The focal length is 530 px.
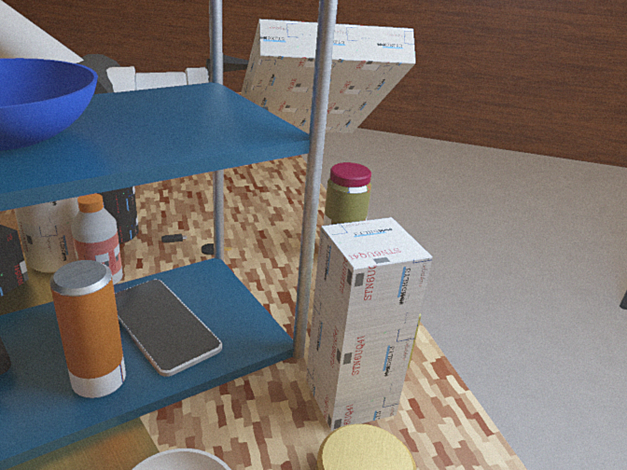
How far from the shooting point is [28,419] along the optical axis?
1.575 ft

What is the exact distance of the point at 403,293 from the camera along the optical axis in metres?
0.46

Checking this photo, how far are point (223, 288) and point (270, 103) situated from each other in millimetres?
346

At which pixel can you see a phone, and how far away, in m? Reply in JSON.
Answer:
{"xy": [164, 327], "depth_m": 0.595}

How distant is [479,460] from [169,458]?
28.8cm

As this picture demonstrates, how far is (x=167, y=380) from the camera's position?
0.54 meters

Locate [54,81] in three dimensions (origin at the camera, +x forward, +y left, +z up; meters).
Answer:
(0.475, 0.241, 0.143)

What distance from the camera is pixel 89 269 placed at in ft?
1.54

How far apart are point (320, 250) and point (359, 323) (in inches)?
3.00

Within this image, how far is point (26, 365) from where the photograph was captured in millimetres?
537

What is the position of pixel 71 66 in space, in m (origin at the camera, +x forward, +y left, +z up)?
(0.469, 0.221, 0.154)

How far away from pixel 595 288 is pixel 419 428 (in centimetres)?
164.4

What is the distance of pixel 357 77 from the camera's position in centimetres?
79.3

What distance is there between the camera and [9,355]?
0.55 m

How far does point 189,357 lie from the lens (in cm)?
55.8
